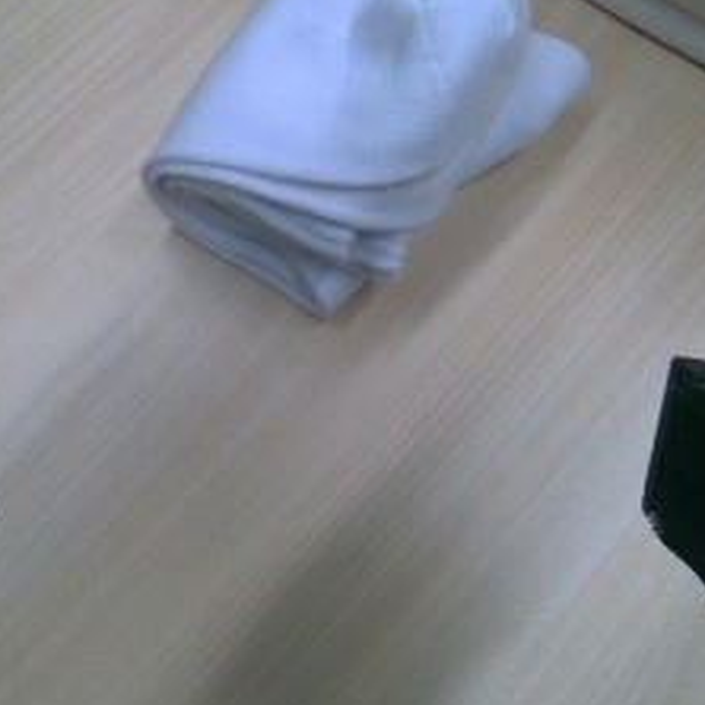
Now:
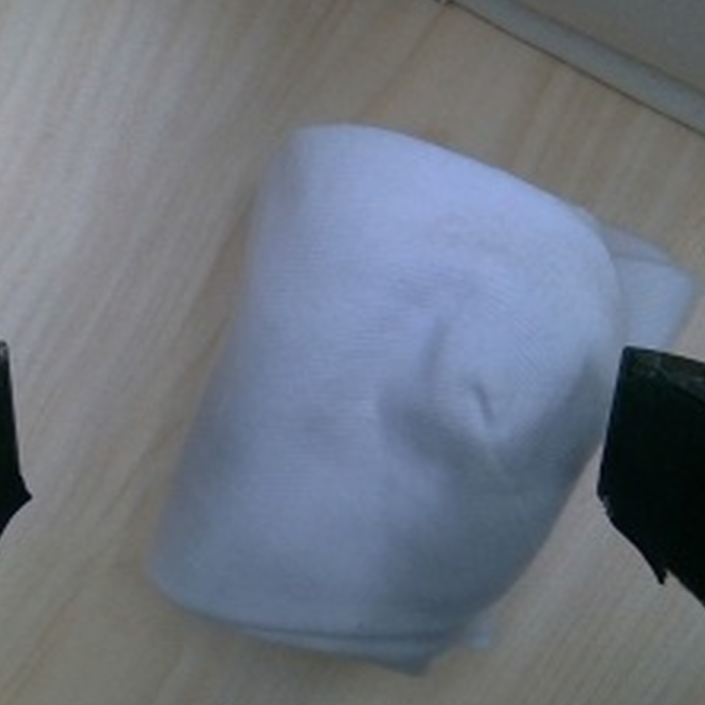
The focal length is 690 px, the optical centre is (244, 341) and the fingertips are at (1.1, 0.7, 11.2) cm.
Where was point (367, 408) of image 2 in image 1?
[341, 26]
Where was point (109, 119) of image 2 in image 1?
out of view
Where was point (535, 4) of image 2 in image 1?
out of view
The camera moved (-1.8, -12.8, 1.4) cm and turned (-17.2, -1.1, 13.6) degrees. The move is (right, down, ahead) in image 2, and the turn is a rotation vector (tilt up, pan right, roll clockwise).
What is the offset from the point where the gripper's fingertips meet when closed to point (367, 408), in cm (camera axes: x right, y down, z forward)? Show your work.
Match in image 1: (341, 26)
Lens distortion: small
Corrected for the turn = (341, 26) rotated by (17.2, 1.1, -13.6) degrees = (255, -295)
Shift in y = -295 − 408 = -703 px
Pixels from centre = -295 − 341 = -636 px
Depth = (focal length × move down − pixels from centre × move ahead) ÷ shift = (690 × (-12.8) − (-636) × 1.4) ÷ (-703) = (-8832 − (-890.4)) ÷ (-703) = -7941.6 ÷ (-703) = 11.3 cm
Right of the camera = (x − centre x) × depth ÷ focal length = (367 − 244) × 11.3 ÷ 690 = 2.0 cm
Down from the camera = (y − centre y) × depth ÷ focal length = (408 − 341) × 11.3 ÷ 690 = 1.1 cm
From the fingertips = (right, down, depth) − fingertips = (2.0, 1.1, 11.3) − (1.1, 0.7, 11.2) = (0.9, 0.4, 0.1) cm
Between the fingers? yes
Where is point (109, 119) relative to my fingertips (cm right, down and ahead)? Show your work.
Match in image 1: out of view, so can't triangulate
Depth ≈ 15.8 cm
Right of the camera = (x − centre x) × depth ÷ focal length = (109 − 244) × 15.8 ÷ 690 = -3.1 cm
Down from the camera = (y − centre y) × depth ÷ focal length = (119 − 341) × 15.8 ÷ 690 = -5.1 cm
From the fingertips = (right, down, depth) − fingertips = (-3.1, -5.1, 15.8) − (1.1, 0.7, 11.2) = (-4.2, -5.8, 4.6) cm
Between the fingers? no
